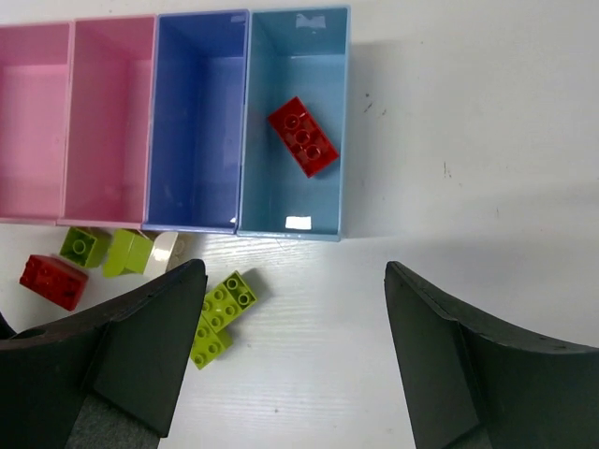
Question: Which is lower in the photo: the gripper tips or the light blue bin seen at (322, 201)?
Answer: The gripper tips are lower in the photo.

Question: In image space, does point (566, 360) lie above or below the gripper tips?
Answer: Point (566, 360) appears below the gripper tips in the image.

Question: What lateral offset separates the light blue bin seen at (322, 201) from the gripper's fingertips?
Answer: 1.8 cm right, approximately.

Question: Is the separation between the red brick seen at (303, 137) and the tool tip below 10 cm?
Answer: No

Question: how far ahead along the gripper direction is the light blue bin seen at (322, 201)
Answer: 14.2 cm in the pointing direction.

